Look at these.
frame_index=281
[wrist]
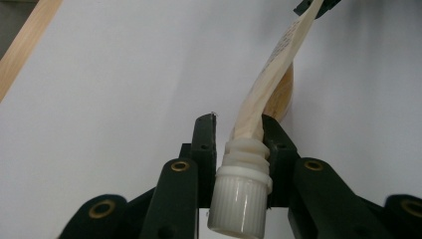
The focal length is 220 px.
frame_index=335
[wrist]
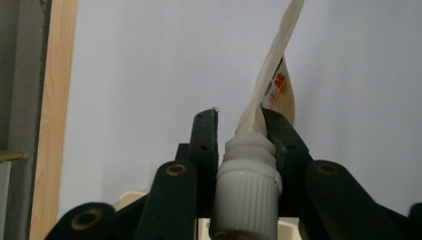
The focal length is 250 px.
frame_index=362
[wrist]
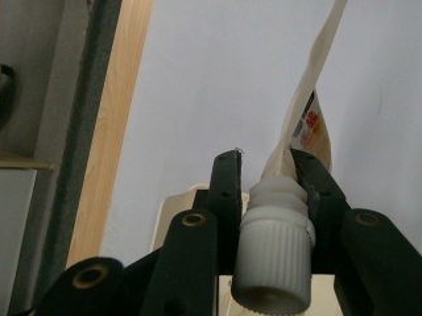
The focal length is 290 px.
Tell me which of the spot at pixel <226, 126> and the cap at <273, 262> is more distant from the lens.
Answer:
The spot at pixel <226, 126>
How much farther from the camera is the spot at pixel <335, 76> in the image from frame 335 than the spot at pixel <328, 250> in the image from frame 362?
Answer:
7.5 inches
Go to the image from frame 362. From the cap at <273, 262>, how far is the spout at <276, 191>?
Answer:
0.9 inches
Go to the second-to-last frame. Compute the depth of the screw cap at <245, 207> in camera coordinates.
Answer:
2.8 inches
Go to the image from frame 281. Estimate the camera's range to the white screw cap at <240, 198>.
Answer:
2.8 inches
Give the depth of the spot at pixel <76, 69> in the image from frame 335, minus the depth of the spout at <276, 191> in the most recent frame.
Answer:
12.1 inches
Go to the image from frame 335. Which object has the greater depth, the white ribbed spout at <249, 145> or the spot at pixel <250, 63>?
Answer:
The spot at pixel <250, 63>
